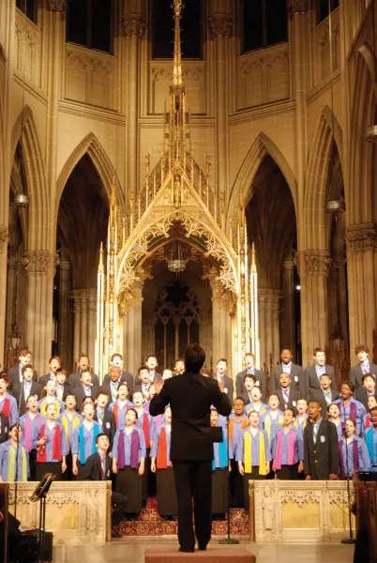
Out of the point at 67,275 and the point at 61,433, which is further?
the point at 67,275

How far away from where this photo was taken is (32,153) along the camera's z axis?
1847cm

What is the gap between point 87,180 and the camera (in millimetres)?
21141

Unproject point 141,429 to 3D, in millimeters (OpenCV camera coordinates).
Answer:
(-568, 1771, 10586)

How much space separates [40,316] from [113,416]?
302 inches

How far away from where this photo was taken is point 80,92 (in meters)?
19.6

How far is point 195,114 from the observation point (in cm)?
2011

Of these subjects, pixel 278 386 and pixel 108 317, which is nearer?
pixel 278 386

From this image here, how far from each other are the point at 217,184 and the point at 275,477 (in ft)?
32.3

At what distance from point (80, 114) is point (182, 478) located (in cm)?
1471

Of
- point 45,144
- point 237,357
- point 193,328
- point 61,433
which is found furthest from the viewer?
point 193,328

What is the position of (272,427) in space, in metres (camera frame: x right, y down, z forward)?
(1.02, 1.78, 10.75)

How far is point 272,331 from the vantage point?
22.4 metres

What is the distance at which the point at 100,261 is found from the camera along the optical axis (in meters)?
16.0

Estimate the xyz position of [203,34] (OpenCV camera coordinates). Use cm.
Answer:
(36, -580, 2073)

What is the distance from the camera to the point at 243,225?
16.4 metres

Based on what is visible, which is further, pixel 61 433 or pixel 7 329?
pixel 7 329

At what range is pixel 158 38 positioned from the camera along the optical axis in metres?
20.9

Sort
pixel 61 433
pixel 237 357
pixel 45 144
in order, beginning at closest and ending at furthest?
pixel 61 433 → pixel 237 357 → pixel 45 144

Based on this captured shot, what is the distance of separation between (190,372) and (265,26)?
1578 centimetres

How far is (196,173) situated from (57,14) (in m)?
4.83

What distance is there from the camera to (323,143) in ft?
60.8

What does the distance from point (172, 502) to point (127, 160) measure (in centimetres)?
1078
